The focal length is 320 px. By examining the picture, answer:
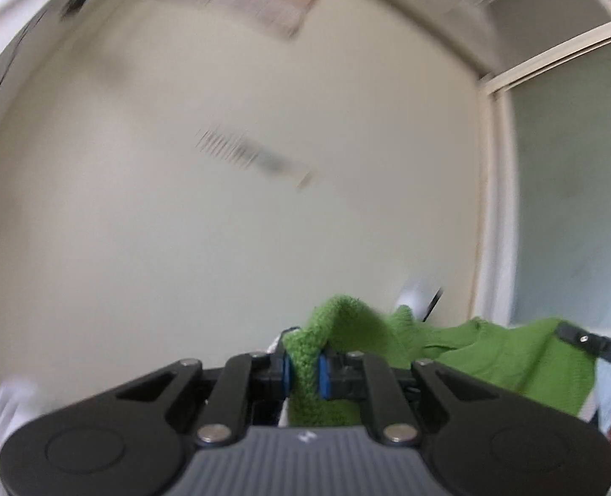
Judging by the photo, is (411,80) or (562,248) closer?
(562,248)

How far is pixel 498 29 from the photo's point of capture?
3.120 ft

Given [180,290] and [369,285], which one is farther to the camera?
[369,285]

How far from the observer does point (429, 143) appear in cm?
82.9

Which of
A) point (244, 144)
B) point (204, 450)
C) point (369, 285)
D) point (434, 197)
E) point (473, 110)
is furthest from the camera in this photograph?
point (473, 110)

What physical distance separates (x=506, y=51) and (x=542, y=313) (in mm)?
1089

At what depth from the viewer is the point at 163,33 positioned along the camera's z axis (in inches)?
22.10

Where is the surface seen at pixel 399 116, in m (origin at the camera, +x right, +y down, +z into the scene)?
(0.261, -0.369, 0.795)

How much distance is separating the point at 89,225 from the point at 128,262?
10.7cm

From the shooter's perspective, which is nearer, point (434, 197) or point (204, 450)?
point (204, 450)

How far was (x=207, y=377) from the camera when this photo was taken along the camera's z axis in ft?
0.289

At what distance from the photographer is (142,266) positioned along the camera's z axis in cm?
51.8

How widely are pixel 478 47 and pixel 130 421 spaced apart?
139.4 centimetres

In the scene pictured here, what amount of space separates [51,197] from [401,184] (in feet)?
2.622

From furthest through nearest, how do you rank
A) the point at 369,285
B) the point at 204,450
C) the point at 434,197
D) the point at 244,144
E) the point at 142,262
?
1. the point at 434,197
2. the point at 369,285
3. the point at 244,144
4. the point at 142,262
5. the point at 204,450

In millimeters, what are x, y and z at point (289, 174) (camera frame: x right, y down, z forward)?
(-33, -157, 656)

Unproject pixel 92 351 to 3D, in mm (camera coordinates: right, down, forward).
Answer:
(-392, 185, 458)

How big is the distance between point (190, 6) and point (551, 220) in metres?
1.139

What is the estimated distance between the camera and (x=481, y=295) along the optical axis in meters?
0.825

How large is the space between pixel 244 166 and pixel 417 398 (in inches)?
23.54

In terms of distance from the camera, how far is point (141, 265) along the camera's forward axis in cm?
51.7

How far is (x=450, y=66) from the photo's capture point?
3.058 ft

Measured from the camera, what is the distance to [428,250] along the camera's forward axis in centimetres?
78.8
